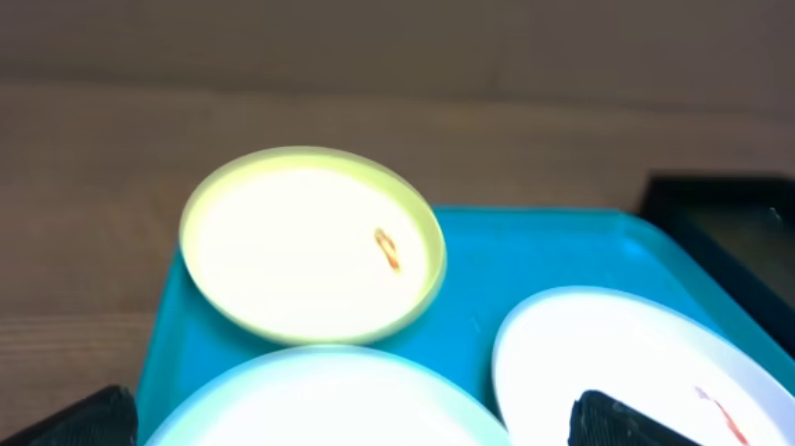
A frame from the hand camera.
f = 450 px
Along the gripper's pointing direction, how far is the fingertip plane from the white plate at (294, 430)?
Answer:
95 millimeters forward.
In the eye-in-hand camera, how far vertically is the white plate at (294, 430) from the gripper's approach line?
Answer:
Looks like 112 millimeters down.
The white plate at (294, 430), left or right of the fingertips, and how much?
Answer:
For the white plate at (294, 430): 30 millimeters left.
